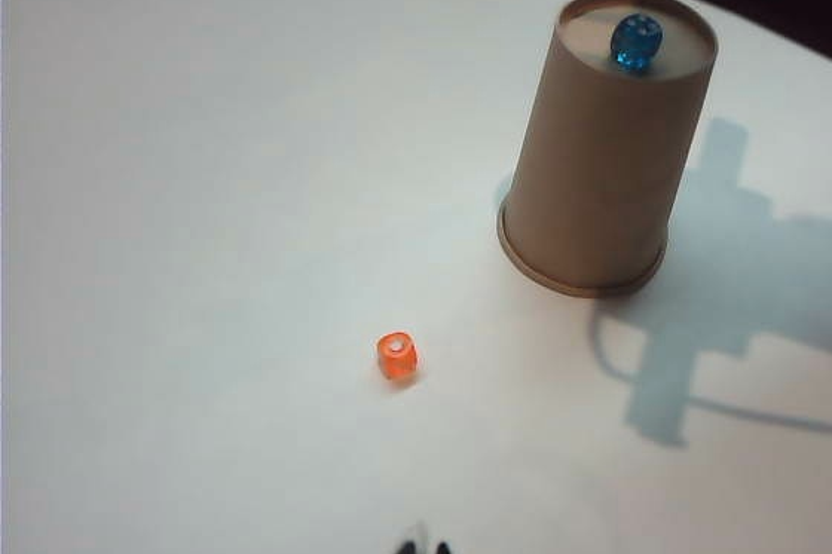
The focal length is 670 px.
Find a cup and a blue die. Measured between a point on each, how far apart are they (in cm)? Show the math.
Cup: at (602, 152), depth ≈ 22.2 cm
Blue die: at (636, 40), depth ≈ 20.4 cm
Gap across the image ≈ 3.1 cm
Depth gap = 22.2 − 20.4 = 1.8 cm
Straight-line distance = √(gap across the image² + depth gap²) = √(3.1² + 1.8²) = 3.6 cm
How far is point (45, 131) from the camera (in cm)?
30.0
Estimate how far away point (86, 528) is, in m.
0.202
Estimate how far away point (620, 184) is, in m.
0.230
